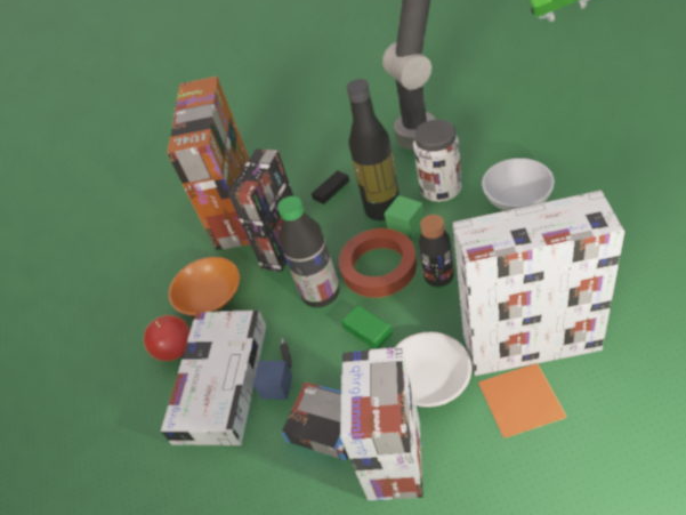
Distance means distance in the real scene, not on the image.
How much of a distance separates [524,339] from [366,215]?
359 millimetres

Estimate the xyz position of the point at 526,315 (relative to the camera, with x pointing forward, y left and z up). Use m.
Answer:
(0.731, -0.207, -0.066)

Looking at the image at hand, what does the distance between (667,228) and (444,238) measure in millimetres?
322

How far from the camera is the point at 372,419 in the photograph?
2.037 feet

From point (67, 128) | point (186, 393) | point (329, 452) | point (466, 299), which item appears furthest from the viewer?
point (67, 128)

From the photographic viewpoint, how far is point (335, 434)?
767 millimetres

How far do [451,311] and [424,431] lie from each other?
179 millimetres

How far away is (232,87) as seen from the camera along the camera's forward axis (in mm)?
1361

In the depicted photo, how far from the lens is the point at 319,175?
3.687 feet

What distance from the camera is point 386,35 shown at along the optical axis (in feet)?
4.517

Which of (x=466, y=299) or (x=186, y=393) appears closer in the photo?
(x=466, y=299)

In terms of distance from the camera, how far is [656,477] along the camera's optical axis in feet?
2.274

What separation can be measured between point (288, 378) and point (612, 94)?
2.426ft

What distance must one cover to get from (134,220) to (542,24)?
87.3 cm

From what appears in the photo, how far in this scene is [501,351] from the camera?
30.69 inches

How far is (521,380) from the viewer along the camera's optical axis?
79.5 centimetres

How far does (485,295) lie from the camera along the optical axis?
0.695 m

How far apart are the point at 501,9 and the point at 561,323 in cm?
85.2

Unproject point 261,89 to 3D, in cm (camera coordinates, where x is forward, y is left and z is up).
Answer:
(133.4, 16.6, 34.3)

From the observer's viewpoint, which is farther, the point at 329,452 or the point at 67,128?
the point at 67,128

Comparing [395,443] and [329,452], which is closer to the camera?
[395,443]

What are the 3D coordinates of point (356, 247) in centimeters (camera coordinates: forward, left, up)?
(96.4, -2.0, 1.5)

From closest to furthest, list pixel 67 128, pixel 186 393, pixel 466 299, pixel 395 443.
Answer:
pixel 395 443, pixel 466 299, pixel 186 393, pixel 67 128
